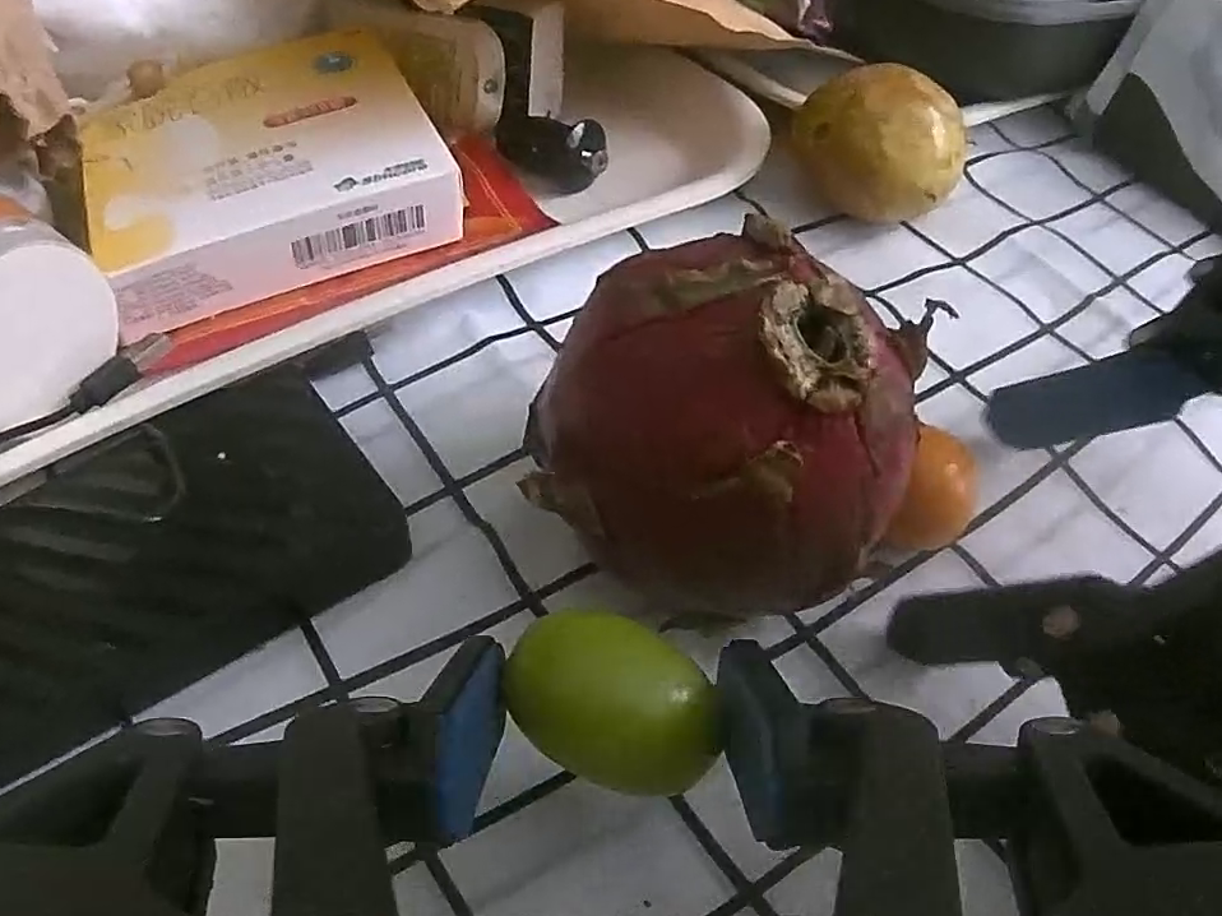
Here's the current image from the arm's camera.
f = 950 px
Q1. Estimate where the black power bank is relative to the camera in 3D, returning x, y, z in cm with axes x right, y down, z forward.
A1. (-11.4, 2.8, 19.3)

